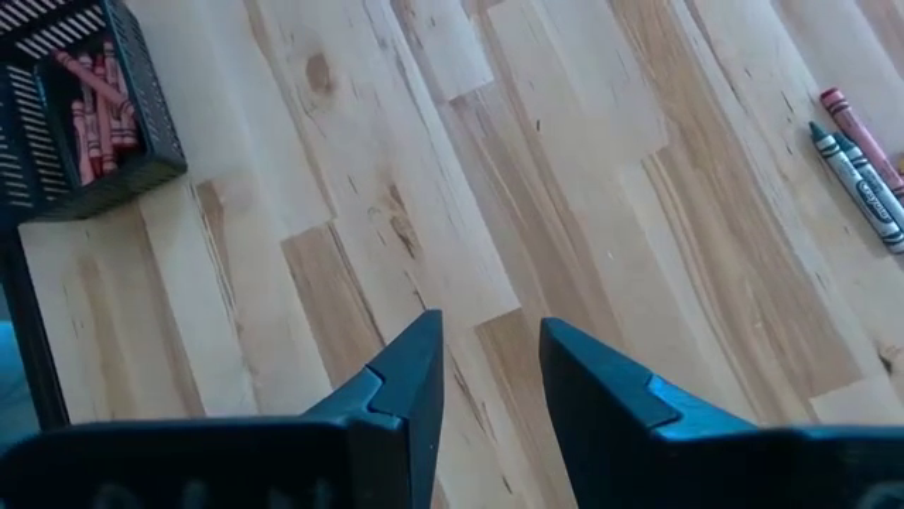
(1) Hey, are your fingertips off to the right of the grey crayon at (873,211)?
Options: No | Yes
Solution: No
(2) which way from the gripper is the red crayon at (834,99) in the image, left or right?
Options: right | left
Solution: right
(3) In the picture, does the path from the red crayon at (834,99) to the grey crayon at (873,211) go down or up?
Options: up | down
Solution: down
